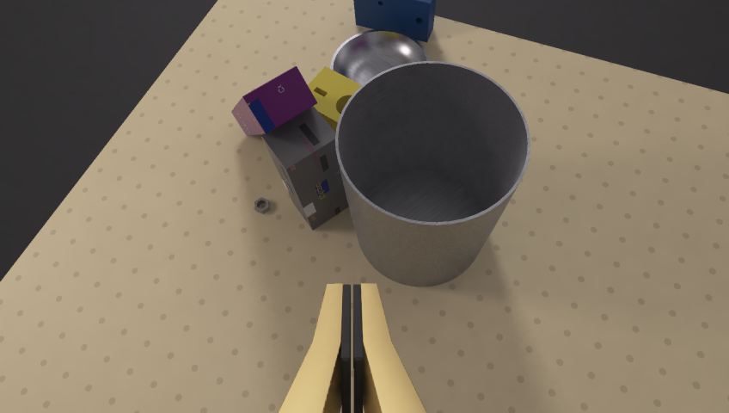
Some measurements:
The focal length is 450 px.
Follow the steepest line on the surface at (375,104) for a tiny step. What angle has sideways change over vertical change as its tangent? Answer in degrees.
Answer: 0
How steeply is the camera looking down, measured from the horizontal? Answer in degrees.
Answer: 65
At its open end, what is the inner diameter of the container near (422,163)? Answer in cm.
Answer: 12
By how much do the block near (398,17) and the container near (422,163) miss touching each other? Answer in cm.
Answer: 16
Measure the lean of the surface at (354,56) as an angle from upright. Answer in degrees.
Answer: 52
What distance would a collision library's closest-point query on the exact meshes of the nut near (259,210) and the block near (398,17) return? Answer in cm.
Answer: 24
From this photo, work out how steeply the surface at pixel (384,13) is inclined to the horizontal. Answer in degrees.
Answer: 90
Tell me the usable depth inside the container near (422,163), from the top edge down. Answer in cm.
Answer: 14
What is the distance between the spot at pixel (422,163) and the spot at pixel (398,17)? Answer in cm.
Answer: 17
